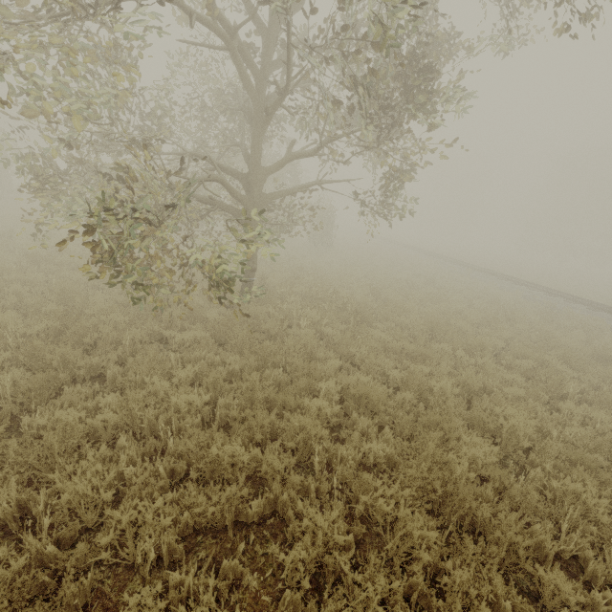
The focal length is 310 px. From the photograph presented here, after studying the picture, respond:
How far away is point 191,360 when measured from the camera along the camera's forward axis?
20.7 ft

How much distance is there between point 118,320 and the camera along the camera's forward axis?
6871mm

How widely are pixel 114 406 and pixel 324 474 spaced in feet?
10.1

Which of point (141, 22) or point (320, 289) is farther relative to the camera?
point (320, 289)

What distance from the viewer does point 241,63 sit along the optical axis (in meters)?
7.40

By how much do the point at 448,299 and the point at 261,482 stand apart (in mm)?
13537

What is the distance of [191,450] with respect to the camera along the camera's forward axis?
418 centimetres

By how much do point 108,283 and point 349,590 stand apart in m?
5.63

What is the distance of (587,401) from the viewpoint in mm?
7680

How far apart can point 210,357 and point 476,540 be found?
520cm

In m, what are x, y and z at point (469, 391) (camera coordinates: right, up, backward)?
(3.92, -2.06, -7.36)

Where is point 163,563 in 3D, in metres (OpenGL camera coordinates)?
(-1.45, -2.63, -3.12)

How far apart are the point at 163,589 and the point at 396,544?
2.34 m

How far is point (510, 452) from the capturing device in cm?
555

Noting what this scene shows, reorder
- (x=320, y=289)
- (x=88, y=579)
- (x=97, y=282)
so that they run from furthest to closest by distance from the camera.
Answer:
1. (x=320, y=289)
2. (x=97, y=282)
3. (x=88, y=579)

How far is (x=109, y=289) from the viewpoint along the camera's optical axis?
9289 mm

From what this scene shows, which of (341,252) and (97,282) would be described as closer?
(97,282)

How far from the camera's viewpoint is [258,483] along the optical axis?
13.6 ft

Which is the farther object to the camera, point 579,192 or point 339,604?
point 579,192

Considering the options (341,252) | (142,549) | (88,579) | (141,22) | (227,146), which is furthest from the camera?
(341,252)

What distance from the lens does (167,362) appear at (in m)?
6.04

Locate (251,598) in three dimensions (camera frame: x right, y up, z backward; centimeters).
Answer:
(-52, -284, -297)
